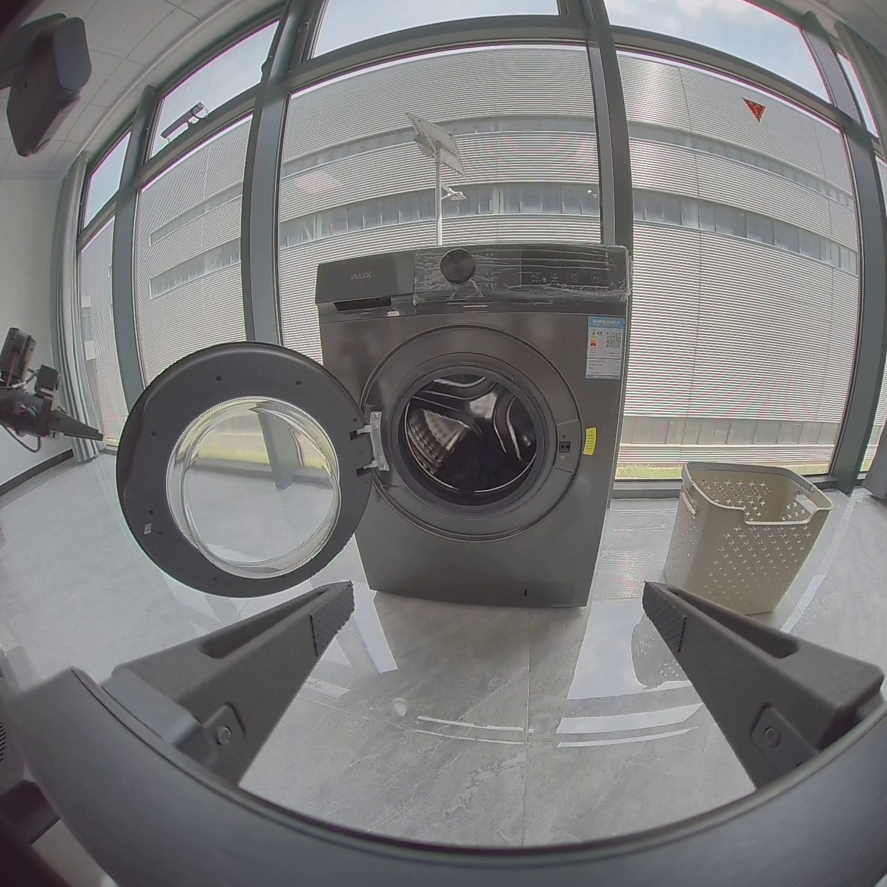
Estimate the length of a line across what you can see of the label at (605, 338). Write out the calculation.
Physical size ≈ 10.9 cm
Edge pixels: (604, 378), (607, 316)
Size in the image = √((607 − 604)² + (378 − 316)²) = 62 px
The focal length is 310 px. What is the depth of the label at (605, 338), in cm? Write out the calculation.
Distance = focal length × physical size / size in the image = 310 × 10.9 / 62 = 54.5 cm
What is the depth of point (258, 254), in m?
1.039
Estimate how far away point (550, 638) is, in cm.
65.2
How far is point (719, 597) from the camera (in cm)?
61.3
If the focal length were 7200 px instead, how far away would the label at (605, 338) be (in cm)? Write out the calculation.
Distance = focal length × physical size / size in the image = 7200 × 10.9 / 62 = 1265.8 cm
